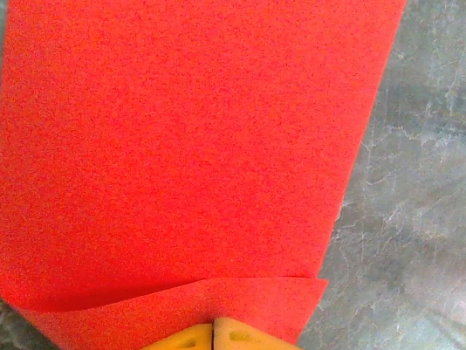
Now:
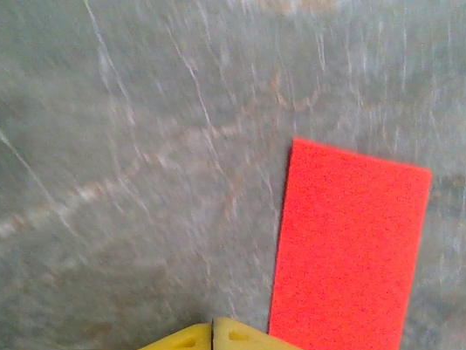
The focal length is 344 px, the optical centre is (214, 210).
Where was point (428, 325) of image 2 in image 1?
[397, 202]
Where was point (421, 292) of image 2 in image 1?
[393, 146]
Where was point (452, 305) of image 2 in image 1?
[432, 189]
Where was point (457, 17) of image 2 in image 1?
out of view
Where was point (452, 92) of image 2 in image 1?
out of view
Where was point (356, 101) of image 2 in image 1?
out of view
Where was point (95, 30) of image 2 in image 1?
out of view
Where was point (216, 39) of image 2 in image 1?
out of view
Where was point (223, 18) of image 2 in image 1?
out of view
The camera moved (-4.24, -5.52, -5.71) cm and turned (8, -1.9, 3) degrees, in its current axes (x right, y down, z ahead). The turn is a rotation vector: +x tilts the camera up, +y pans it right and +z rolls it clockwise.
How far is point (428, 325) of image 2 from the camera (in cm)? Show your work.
In image 1: (397, 202)
Lens distortion: small
Corrected for the turn = (397, 202) rotated by (-8, 1.9, -3) degrees = (413, 240)
Disparity in y = 240 - 325 = -85 px
Pixels from centre = 240 - 210 = 30 px
Depth = (focal length · move down - pixels from centre · move ahead) / disparity = (344 · (-5.52) - 30 · (-5.71)) / (-85) = (-1898.88 - (-171.3)) / (-85) = -1727.58 / (-85) = 20.3 cm
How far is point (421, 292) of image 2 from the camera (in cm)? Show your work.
In image 1: (393, 146)
Lens distortion: small
Corrected for the turn = (393, 146) rotated by (-8, 1.9, -3) degrees = (402, 185)
Disparity in y = 185 - 292 = -107 px
Pixels from centre = 185 - 210 = -25 px
Depth = (focal length · move down - pixels from centre · move ahead) / disparity = (344 · (-5.52) - (-25) · (-5.71)) / (-107) = (-1898.88 - 142.75) / (-107) = -2041.63 / (-107) = 19.1 cm
